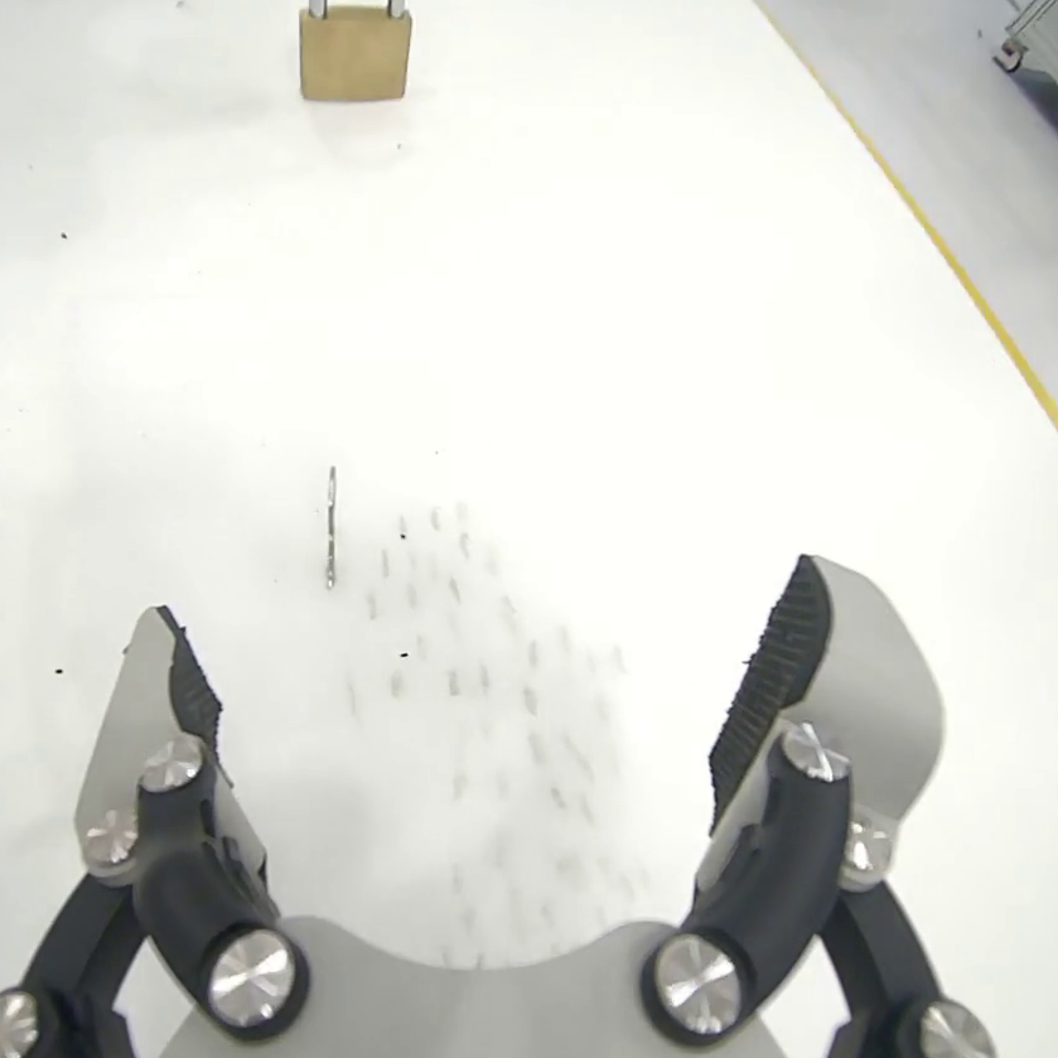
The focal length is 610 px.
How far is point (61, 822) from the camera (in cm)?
14.8
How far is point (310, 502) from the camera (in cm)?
18.9
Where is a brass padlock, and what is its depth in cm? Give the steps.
Position in the image: (352, 48)
Opposite edges: (300, 18), (410, 18)
Size in the image = 410 - 300 = 110 px
Physical size ≈ 4.4 cm
Distance from the camera = focal length × physical size / size in the image = 610 × 4.4 / 110 = 24.4 cm
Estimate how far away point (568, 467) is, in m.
0.214
